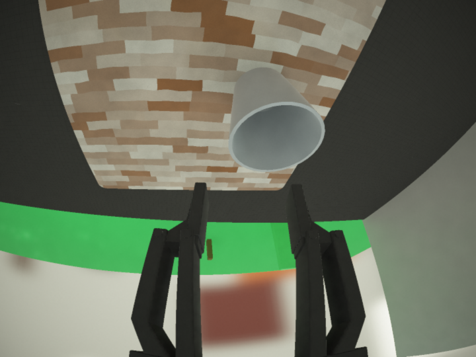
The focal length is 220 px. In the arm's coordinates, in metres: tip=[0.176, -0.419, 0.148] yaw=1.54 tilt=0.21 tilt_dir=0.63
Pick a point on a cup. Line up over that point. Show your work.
Cup: at (272, 126)
Spot straight below the gripper: (235, 121)
Error right in the picture ≈ 0.044 m
Error up in the picture ≈ -0.042 m
Picture right, in the arm's axes = (cos(yaw), sin(yaw)) = (cos(1.54), sin(1.54)) = (0.031, 1.000)
Picture up, in the arm's axes = (-sin(yaw), cos(yaw)) = (-1.000, 0.031)
Move = error right × picture right + error up × picture up = 0.044 × (0.031, 1.000) + (-0.042) × (-1.000, 0.031) = (0.043, 0.043) m
New position = tip + move = (0.176, -0.419) + (0.043, 0.043) = (0.219, -0.376) m
Length of the move = √(0.043² + 0.043²) = 0.061 m
Lined up before the move (within 0.02 m)? 0.061 ≥ 0.02, so no
